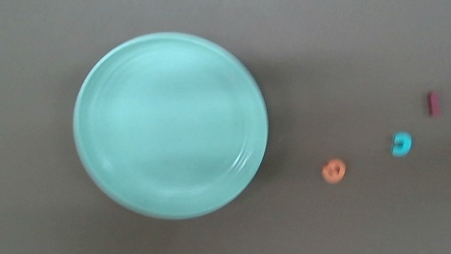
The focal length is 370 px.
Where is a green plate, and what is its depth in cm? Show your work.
Position in the image: (172, 114)
Edges: (73, 125), (267, 125)
Size in the image = 267 − 73 = 194 px
Physical size ≈ 19.7 cm
Distance from the camera = focal length × physical size / size in the image = 370 × 19.7 / 194 = 37.6 cm
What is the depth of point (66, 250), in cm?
45.0
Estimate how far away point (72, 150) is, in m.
0.410
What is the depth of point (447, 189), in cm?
45.9
